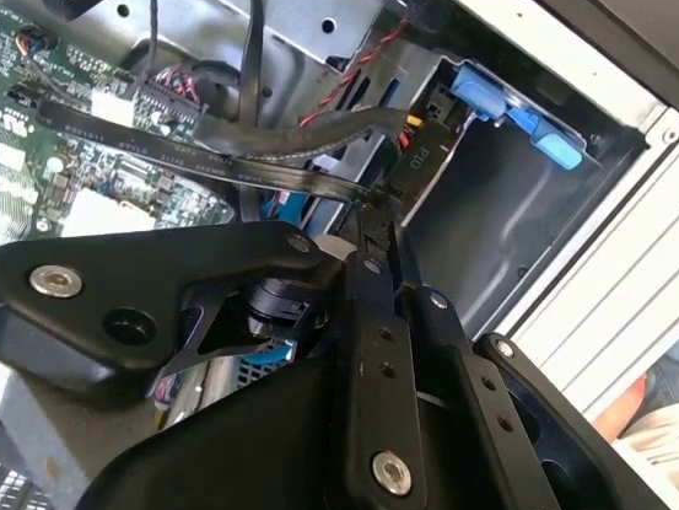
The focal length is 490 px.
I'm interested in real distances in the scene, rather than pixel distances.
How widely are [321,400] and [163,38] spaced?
0.813ft

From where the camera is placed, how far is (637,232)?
35.5cm

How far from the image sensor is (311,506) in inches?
2.46

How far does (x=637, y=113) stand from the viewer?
0.445 feet

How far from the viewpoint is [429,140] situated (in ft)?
0.48

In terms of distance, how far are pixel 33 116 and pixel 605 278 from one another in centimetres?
40.0

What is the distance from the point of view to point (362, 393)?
2.93 inches

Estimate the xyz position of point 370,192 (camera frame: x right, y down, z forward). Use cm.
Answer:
(1.0, -2.0, 15.4)

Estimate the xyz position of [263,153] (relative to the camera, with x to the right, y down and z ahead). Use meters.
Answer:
(-0.022, -0.029, 0.142)

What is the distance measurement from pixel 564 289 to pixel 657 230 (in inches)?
3.18

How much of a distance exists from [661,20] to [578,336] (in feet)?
1.07

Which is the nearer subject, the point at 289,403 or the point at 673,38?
the point at 289,403

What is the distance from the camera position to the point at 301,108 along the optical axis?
287mm

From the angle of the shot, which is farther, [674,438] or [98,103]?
[674,438]

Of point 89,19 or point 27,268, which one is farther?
point 89,19

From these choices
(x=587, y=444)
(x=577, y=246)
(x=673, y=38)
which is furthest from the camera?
(x=577, y=246)

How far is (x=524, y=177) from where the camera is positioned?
0.20 m

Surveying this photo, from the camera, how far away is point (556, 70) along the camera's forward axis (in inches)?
5.04

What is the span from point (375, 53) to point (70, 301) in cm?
16.4

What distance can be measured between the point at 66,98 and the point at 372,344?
9.89 inches

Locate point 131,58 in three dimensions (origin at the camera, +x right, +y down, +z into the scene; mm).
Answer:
(-111, -106, 265)

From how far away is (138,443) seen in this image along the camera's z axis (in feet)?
0.22

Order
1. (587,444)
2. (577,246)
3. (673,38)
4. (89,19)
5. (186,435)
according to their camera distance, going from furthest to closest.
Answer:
(89,19) > (577,246) > (673,38) > (587,444) > (186,435)
